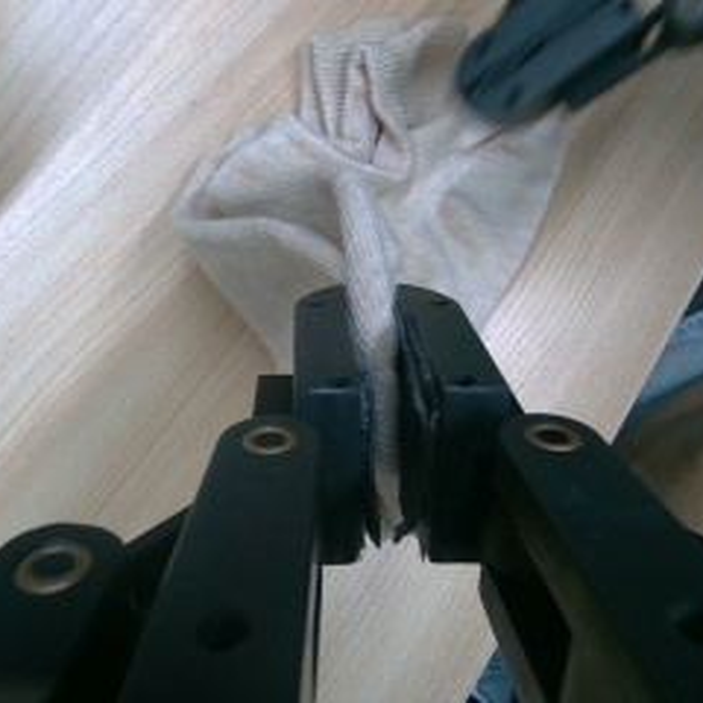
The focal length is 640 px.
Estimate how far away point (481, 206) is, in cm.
19.0
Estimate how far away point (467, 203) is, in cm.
18.8
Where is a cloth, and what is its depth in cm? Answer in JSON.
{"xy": [393, 133], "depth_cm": 18.4}
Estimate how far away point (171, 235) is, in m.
0.17
